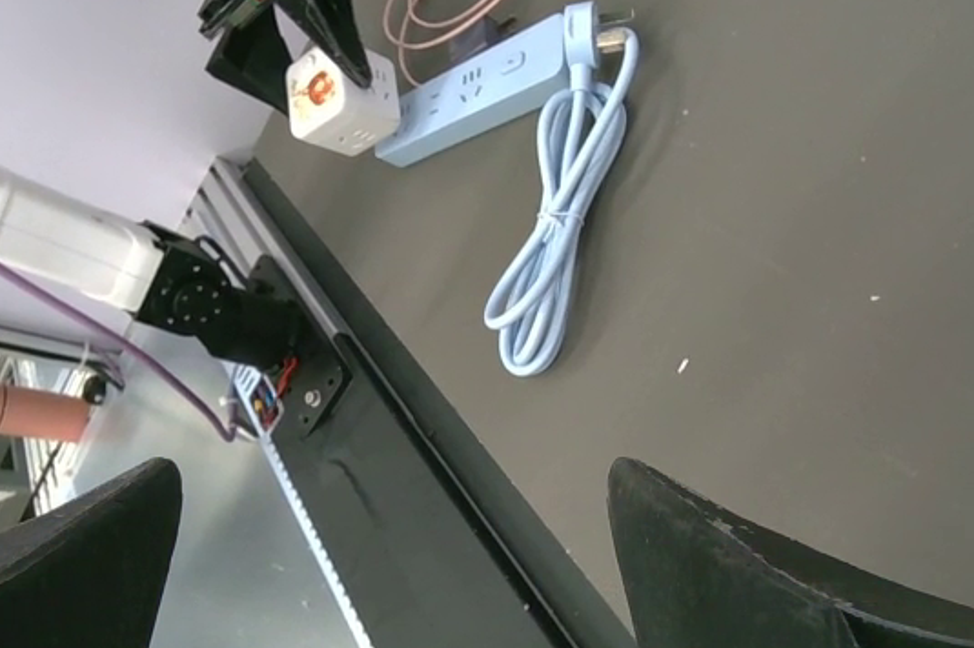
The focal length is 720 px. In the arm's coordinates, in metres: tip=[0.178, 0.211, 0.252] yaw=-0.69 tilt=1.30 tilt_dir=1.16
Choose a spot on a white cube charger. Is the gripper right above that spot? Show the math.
White cube charger: pixel (335, 115)
Spot straight below the gripper: (785, 542)
Gap right in the image ≈ -0.208 m
Gap up in the image ≈ 0.285 m
Image right, in the arm's axes = (cos(yaw), sin(yaw)) = (cos(-0.69), sin(-0.69)) = (0.771, -0.637)
Image up, in the arm's axes = (-sin(yaw), cos(yaw)) = (0.637, 0.771)
Move = gap right · image right + gap up · image up = -0.208 · (0.771, -0.637) + 0.285 · (0.637, 0.771) = (0.021, 0.352) m
New position = tip + move = (0.178, 0.211) + (0.021, 0.352) = (0.199, 0.563) m
Length of the move = √(0.021² + 0.352²) = 0.353 m
Lined up (within 0.02 m)? 0.353 ≥ 0.02, so no
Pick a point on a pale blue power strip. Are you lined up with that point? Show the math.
Pale blue power strip: pixel (510, 79)
Spot straight below the gripper: (785, 542)
Gap right in the image ≈ -0.110 m
Gap up in the image ≈ 0.295 m
Image right, in the arm's axes = (cos(yaw), sin(yaw)) = (cos(-0.69), sin(-0.69)) = (0.771, -0.637)
Image up, in the arm's axes = (-sin(yaw), cos(yaw)) = (0.637, 0.771)
Move = gap right · image right + gap up · image up = -0.110 · (0.771, -0.637) + 0.295 · (0.637, 0.771) = (0.103, 0.298) m
New position = tip + move = (0.178, 0.211) + (0.103, 0.298) = (0.281, 0.509) m
Length of the move = √(0.103² + 0.298²) = 0.315 m
Lined up (within 0.02 m)? 0.315 ≥ 0.02, so no
